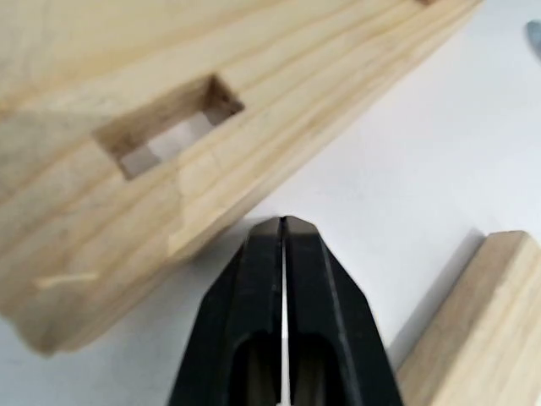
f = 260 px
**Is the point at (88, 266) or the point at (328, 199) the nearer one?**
the point at (88, 266)

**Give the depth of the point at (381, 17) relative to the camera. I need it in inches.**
4.3 in

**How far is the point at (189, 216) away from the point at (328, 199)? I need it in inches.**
2.3 in

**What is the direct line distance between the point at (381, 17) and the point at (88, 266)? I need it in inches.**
5.5 in

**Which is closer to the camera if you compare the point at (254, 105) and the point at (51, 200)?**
the point at (51, 200)

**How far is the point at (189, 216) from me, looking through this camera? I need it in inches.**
2.7 in

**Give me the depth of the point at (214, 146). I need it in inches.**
3.0 in

